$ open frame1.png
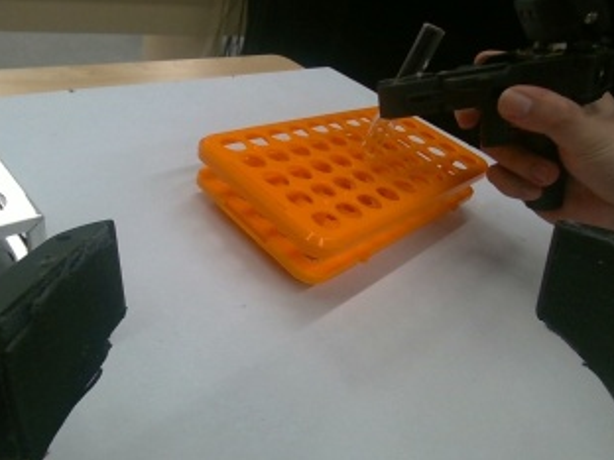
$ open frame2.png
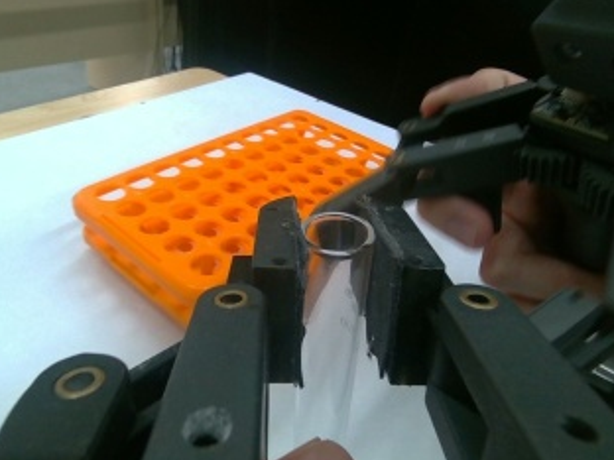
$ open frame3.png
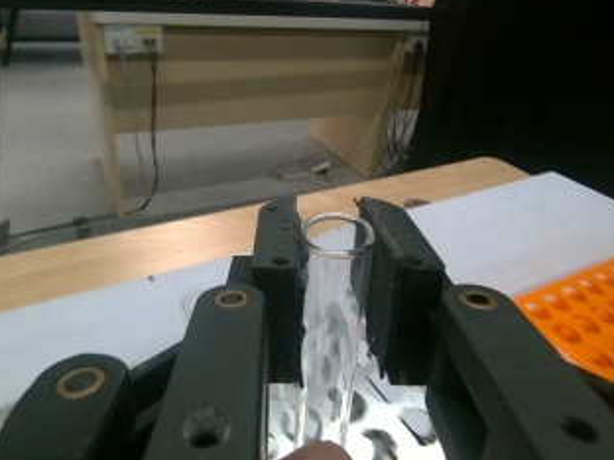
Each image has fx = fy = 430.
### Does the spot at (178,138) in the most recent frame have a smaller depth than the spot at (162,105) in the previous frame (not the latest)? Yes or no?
no

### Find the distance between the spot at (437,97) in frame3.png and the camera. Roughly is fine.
approx. 147 centimeters

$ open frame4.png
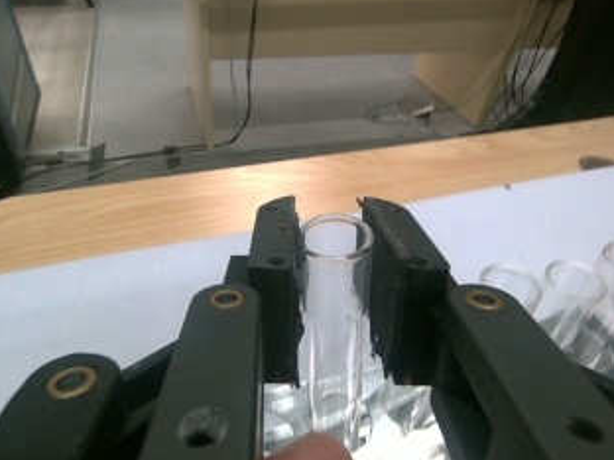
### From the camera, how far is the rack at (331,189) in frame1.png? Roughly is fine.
approx. 28 centimeters

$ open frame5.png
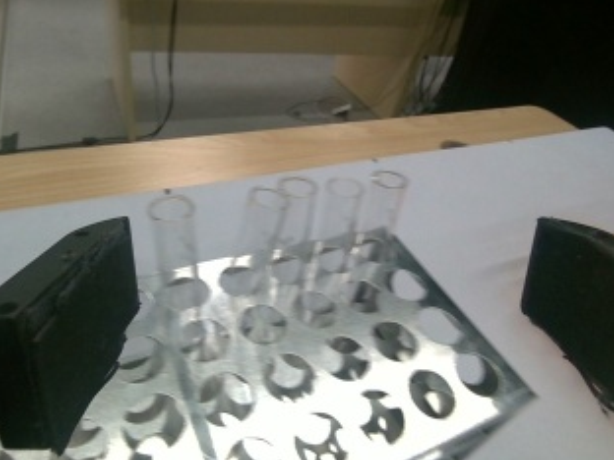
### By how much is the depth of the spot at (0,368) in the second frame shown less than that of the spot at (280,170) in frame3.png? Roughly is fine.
185 centimeters

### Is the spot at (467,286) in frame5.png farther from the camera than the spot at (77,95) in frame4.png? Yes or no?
no

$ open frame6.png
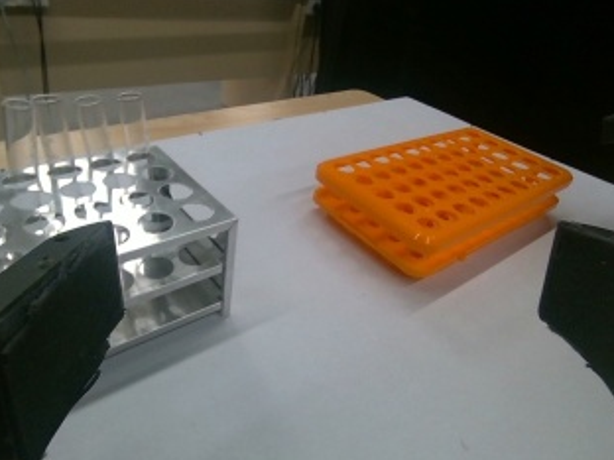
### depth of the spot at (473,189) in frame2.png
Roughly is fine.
approx. 17 centimeters

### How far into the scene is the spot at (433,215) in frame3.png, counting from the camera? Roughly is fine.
approx. 50 centimeters

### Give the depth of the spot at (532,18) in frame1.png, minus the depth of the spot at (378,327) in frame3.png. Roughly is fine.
19 centimeters

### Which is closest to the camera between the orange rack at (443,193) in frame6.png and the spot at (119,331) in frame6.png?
the spot at (119,331) in frame6.png

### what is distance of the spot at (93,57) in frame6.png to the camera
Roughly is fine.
approx. 142 centimeters

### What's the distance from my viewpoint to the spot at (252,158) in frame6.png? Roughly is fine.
approx. 45 centimeters

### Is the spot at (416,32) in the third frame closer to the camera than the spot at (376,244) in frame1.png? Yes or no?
no

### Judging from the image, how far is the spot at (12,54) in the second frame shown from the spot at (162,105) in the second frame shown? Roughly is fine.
approx. 127 centimeters

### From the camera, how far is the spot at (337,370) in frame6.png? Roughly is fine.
approx. 25 centimeters

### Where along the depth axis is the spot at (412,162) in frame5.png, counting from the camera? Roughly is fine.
approx. 43 centimeters

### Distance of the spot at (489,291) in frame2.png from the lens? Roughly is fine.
approx. 8 centimeters

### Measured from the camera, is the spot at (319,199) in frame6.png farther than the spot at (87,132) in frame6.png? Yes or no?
yes

